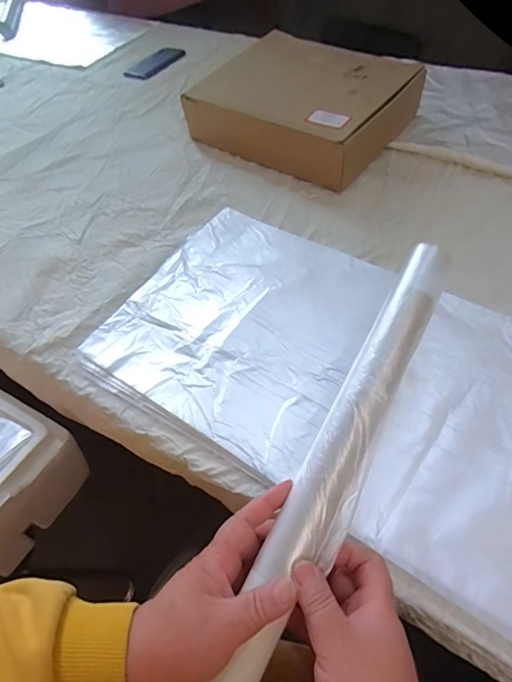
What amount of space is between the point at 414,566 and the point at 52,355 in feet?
1.44

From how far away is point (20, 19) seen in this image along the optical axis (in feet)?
3.69

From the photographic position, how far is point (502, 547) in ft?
1.17

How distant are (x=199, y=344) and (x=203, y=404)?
0.08m

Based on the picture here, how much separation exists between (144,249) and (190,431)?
0.29 metres

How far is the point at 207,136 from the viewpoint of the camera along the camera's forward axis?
28.58 inches

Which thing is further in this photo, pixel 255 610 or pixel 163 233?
pixel 163 233

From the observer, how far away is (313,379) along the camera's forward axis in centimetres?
46.2

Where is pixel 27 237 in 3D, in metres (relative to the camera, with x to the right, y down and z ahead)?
(-0.337, -0.152, 0.634)

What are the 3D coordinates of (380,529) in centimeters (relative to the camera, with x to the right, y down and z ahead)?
(10.8, 16.3, 37.3)

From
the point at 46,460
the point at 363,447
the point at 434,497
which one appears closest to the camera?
the point at 363,447

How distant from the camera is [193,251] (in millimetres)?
582

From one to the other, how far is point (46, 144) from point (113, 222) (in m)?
0.28

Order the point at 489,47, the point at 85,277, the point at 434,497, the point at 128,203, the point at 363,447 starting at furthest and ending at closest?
1. the point at 489,47
2. the point at 128,203
3. the point at 85,277
4. the point at 434,497
5. the point at 363,447

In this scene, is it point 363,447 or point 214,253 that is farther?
point 214,253

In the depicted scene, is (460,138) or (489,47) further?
(489,47)

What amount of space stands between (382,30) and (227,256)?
5.311ft

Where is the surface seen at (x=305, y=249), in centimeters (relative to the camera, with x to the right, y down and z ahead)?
(6.6, -12.2, 57.8)

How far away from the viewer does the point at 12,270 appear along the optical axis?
59.9 cm

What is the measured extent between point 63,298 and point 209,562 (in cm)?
40.4

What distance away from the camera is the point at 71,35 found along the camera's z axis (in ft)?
3.88

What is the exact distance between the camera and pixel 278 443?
42.4 centimetres

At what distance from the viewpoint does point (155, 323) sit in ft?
1.71
